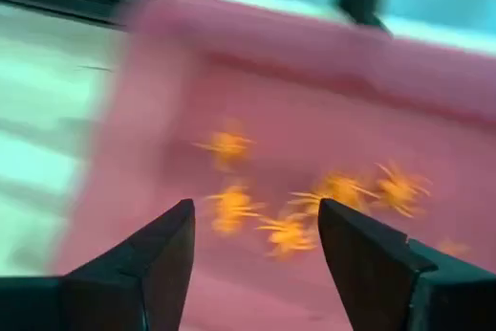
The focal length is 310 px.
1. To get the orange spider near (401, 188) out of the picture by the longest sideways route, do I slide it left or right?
Left.
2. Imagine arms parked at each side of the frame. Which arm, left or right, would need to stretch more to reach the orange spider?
Left.
